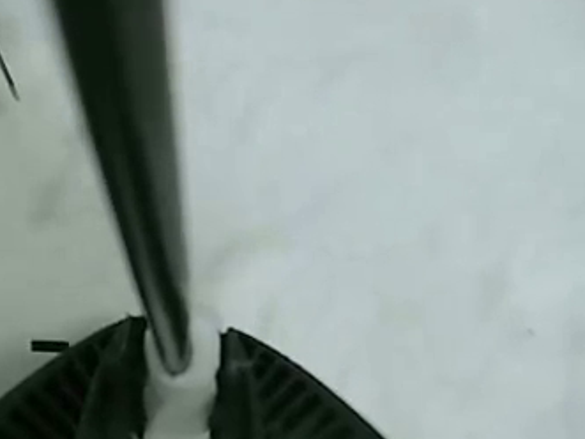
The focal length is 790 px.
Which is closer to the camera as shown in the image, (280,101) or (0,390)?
(0,390)

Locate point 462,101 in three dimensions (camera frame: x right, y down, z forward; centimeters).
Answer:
(3.8, -2.7, 18.6)

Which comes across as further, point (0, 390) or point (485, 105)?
point (485, 105)

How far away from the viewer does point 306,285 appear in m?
0.167

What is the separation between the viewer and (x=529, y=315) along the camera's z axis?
0.568ft

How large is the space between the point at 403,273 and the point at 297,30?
0.061 m

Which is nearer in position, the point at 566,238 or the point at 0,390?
the point at 0,390

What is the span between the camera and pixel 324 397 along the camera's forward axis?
115mm

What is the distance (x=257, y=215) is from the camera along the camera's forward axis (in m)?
0.170

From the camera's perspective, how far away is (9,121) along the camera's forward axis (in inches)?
6.58

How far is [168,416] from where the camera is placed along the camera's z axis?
12.2 cm

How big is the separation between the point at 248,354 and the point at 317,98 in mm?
73

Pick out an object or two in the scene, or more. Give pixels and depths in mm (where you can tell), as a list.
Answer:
- cord (103, 82)
- white plug (174, 418): 122 mm

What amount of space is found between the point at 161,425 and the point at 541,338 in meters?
0.087

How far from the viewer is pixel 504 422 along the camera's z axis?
16.5 centimetres

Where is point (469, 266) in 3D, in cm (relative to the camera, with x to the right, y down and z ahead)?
(3.7, 1.0, 17.4)

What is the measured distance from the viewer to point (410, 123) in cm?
18.2

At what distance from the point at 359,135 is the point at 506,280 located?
0.144 feet
